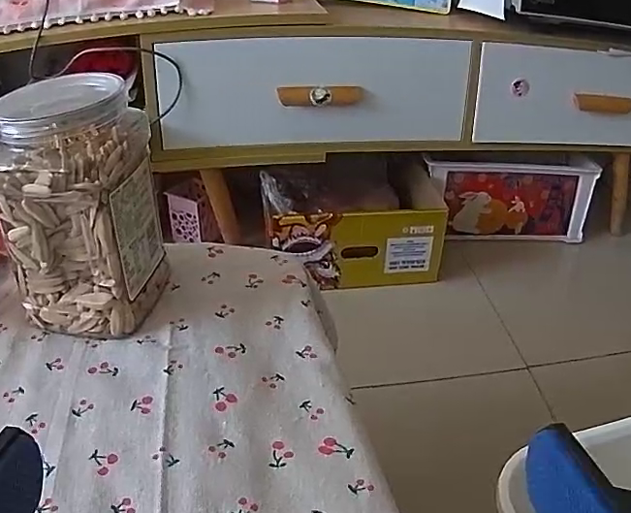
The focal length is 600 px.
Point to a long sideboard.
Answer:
(316, 101)

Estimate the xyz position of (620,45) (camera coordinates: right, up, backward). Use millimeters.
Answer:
(516, 355, -869)

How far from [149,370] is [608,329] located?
783 mm

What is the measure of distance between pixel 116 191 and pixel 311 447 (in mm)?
180

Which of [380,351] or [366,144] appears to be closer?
[380,351]

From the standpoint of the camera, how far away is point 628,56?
2.858 feet

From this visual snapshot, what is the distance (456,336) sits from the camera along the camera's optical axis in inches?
33.86

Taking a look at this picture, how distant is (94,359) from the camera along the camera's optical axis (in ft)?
1.141

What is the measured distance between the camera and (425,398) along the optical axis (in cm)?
75.7

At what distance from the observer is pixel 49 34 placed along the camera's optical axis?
2.459 feet

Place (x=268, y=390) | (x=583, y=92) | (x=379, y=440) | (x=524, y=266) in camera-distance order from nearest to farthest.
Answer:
(x=268, y=390) → (x=379, y=440) → (x=583, y=92) → (x=524, y=266)

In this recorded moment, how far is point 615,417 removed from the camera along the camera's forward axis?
71.9 centimetres

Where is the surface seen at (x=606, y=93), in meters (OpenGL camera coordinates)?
(0.496, 0.277, -0.908)

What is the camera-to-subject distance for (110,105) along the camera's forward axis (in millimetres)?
315

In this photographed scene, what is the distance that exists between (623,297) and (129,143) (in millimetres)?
899

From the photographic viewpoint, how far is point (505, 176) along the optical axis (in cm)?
101.9

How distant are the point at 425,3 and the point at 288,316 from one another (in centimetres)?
74.0

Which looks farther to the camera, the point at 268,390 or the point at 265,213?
the point at 265,213
